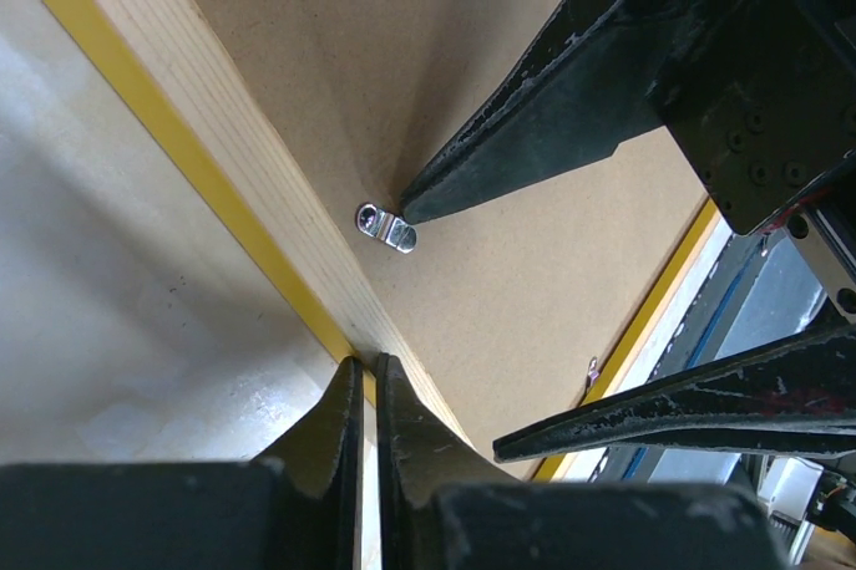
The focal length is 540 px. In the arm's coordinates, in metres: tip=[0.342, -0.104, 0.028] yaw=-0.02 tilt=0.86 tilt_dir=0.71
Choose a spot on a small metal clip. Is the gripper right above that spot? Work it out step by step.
Small metal clip: pixel (381, 224)
Spot straight below the gripper: (370, 368)
Error right in the picture ≈ 0.010 m
Error up in the picture ≈ 0.038 m
Picture right, in the arm's axes = (cos(yaw), sin(yaw)) = (cos(-0.02), sin(-0.02)) = (1.000, -0.020)
Picture up, in the arm's axes = (-sin(yaw), cos(yaw)) = (0.020, 1.000)
Move = error right × picture right + error up × picture up = 0.010 × (1.000, -0.020) + 0.038 × (0.020, 1.000) = (0.011, 0.038) m
Target = tip + move = (0.342, -0.104) + (0.011, 0.038) = (0.353, -0.066) m
Distance to move = √(0.011² + 0.038²) = 0.040 m
Lined up (within 0.02 m)? 0.040 ≥ 0.02, so no
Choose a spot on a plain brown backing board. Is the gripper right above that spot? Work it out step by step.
Plain brown backing board: pixel (513, 293)
Spot straight below the gripper: (370, 368)
Error right in the picture ≈ 0.082 m
Error up in the picture ≈ 0.001 m
Picture right, in the arm's axes = (cos(yaw), sin(yaw)) = (cos(-0.02), sin(-0.02)) = (1.000, -0.020)
Picture up, in the arm's axes = (-sin(yaw), cos(yaw)) = (0.020, 1.000)
Move = error right × picture right + error up × picture up = 0.082 × (1.000, -0.020) + 0.001 × (0.020, 1.000) = (0.082, -0.001) m
Target = tip + move = (0.342, -0.104) + (0.082, -0.001) = (0.424, -0.105) m
Distance to move = √(0.082² + (-0.001)²) = 0.082 m
Lined up (within 0.02 m)? 0.082 ≥ 0.02, so no
